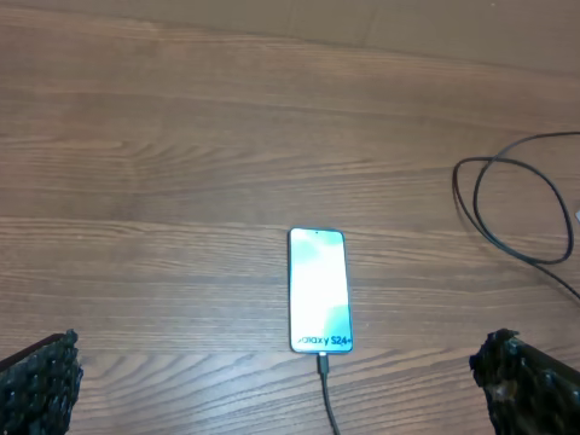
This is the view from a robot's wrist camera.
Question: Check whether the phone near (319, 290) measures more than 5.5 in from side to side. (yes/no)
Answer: No.

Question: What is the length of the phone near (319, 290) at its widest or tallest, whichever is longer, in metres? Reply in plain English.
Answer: In real life, the phone near (319, 290) is about 0.16 m long.

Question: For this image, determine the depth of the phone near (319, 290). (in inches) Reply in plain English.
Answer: The camera is separated from the phone near (319, 290) by 19 in.

